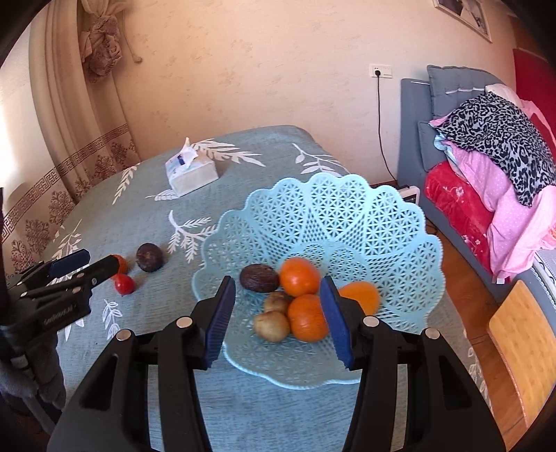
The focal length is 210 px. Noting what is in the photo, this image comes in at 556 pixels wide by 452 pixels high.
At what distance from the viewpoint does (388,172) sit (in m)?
1.406

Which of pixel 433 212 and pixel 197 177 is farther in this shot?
pixel 433 212

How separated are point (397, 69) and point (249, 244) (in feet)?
4.922

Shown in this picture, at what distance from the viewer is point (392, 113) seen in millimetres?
1123

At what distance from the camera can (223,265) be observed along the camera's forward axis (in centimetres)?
20.4

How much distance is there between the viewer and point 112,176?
0.526m

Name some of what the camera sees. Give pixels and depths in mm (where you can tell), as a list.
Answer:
- dark passion fruit (259, 278): 183 mm
- tissue box (191, 170): 369 mm
- small red tomato (124, 284): 218 mm
- wooden stool (521, 341)
- light blue lattice fruit basket (365, 223): 220 mm

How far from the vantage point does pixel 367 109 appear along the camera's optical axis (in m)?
1.101

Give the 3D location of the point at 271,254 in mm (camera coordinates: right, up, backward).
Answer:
(-4, -29, -237)

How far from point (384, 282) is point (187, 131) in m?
1.188

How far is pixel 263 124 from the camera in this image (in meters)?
1.089

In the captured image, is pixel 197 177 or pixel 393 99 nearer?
pixel 197 177

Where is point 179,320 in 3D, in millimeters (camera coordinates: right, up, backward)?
(-39, -37, -75)

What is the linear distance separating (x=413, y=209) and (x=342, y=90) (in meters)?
1.181

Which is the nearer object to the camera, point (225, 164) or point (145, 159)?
point (225, 164)

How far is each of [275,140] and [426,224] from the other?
3.964 feet

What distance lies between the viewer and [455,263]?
903 millimetres

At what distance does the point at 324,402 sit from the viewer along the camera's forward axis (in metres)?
0.119
